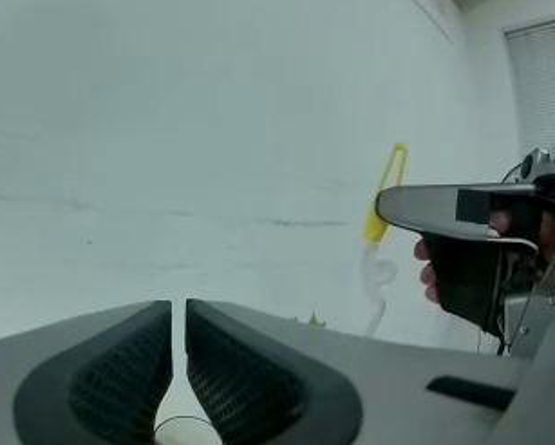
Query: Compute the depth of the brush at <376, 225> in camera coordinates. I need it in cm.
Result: 21.9 cm
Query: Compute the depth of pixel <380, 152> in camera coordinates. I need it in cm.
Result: 95.9 cm
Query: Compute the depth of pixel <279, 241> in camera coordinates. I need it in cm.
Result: 69.7 cm
